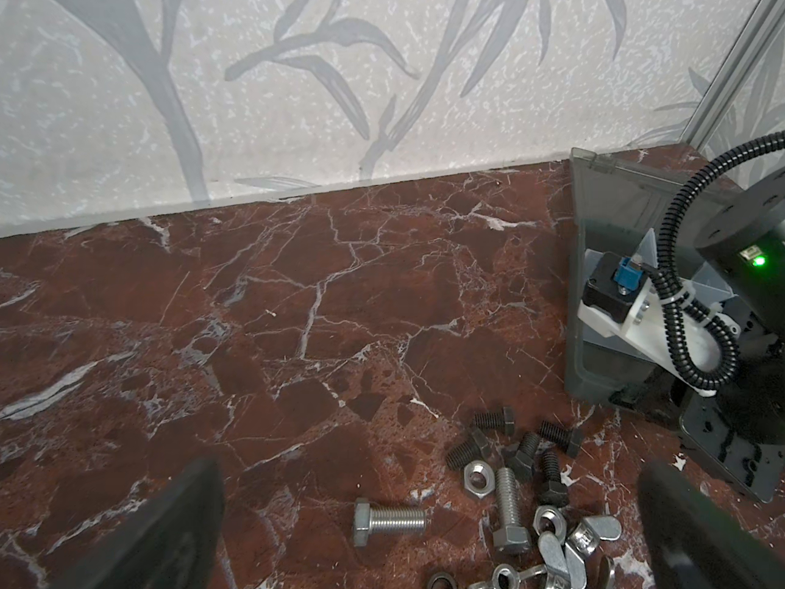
<question>how far in front of the tool tip is the long silver hex-head bolt @ (373, 520), along the approach
Use meters.</question>
<answer>0.116 meters</answer>
<question>How far should I advance the hand so its fingertips are level with the dark threaded hex-head bolt @ (475, 449), in meters?</question>
<answer>0.169 meters</answer>
<question>up/down in my cam frame to face the long silver hex-head bolt @ (373, 520)</question>
<answer>Down</answer>
<question>On which side, left or right, of the fingers is the long silver hex-head bolt @ (373, 520)?</question>
<answer>Left</answer>
<question>Which way, and how far, should the hand shift sideways to be centered on the dark threaded hex-head bolt @ (475, 449), in meters?</question>
<answer>0.036 meters right</answer>
